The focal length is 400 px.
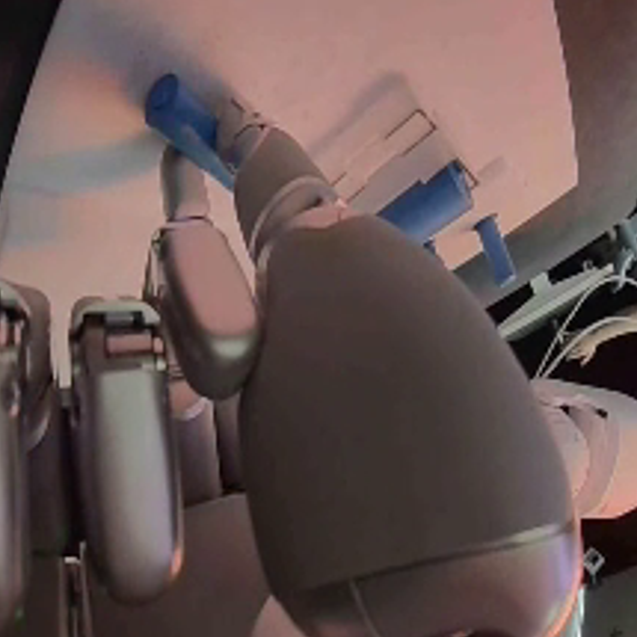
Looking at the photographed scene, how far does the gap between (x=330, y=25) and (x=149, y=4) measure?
55mm

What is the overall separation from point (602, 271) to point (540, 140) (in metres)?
1.417

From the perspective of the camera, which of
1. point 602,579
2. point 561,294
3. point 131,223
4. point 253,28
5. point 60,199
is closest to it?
point 253,28

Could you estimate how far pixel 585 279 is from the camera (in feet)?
4.616

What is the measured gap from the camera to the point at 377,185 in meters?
0.173

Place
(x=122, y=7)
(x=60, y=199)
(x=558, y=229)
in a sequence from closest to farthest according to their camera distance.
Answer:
(x=122, y=7) < (x=60, y=199) < (x=558, y=229)

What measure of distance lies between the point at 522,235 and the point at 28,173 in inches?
17.45

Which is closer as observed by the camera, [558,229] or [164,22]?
[164,22]

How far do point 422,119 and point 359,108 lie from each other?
0.025 metres

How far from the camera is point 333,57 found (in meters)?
0.121

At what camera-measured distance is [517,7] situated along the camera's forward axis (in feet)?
0.414

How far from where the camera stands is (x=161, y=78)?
0.102 m

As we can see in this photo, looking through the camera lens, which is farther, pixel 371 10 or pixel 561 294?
pixel 561 294

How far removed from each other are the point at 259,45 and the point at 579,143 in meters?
0.271

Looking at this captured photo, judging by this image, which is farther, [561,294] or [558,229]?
[561,294]

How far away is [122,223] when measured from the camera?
15.4 cm

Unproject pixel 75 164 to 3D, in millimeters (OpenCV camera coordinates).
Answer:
(-83, -41, 116)

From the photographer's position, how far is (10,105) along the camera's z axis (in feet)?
0.287

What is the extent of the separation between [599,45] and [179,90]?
0.702 feet

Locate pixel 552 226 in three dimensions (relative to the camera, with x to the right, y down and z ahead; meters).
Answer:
(0.285, -0.081, 0.433)

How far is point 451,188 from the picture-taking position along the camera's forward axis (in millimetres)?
171

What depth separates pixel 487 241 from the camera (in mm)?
281

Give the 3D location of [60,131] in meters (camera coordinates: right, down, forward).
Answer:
(-0.081, -0.045, 0.102)
